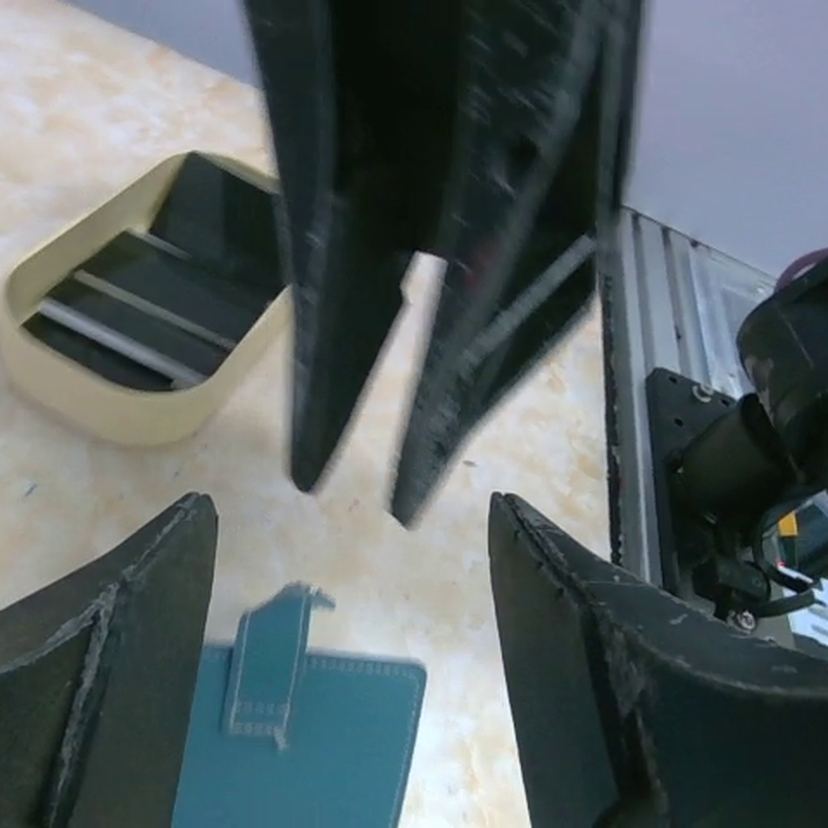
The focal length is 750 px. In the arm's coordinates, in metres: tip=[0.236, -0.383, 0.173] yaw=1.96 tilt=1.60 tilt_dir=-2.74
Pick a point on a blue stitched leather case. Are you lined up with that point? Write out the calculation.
Blue stitched leather case: at (302, 716)
Where the gripper would land if lowered straight down: (242, 706)
Error right in the image ≈ 0.019 m
Error up in the image ≈ -0.001 m
Image right, in the arm's axes = (cos(yaw), sin(yaw)) = (cos(1.96), sin(1.96)) = (-0.379, 0.925)
Image up, in the arm's axes = (-sin(yaw), cos(yaw)) = (-0.925, -0.379)
Move = error right × image right + error up × image up = 0.019 × (-0.379, 0.925) + (-0.001) × (-0.925, -0.379) = (-0.006, 0.018) m
Goal = tip + move = (0.236, -0.383) + (-0.006, 0.018) = (0.230, -0.365) m
Distance to move = √((-0.006)² + 0.018²) = 0.019 m
Lined up (within 0.02 m)? 0.019 < 0.02, so yes
